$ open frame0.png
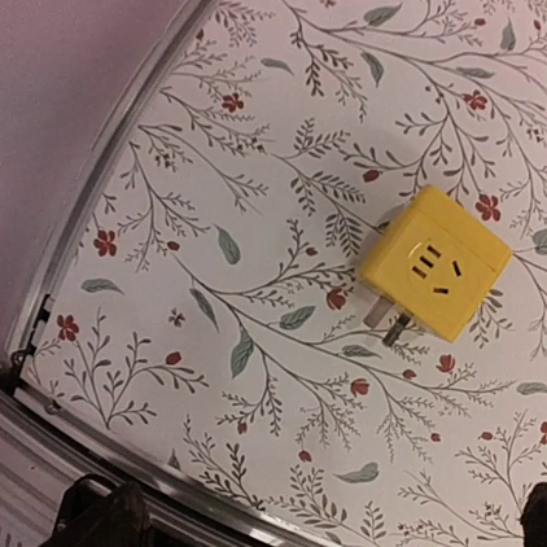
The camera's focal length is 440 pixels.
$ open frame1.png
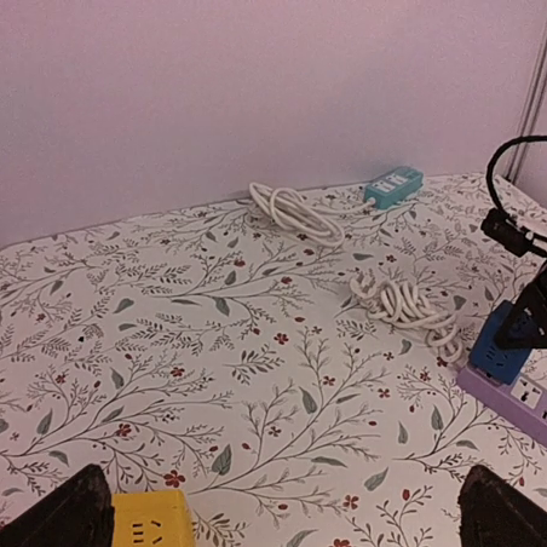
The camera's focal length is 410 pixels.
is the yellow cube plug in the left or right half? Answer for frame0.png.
right
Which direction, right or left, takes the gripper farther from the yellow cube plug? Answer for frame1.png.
right
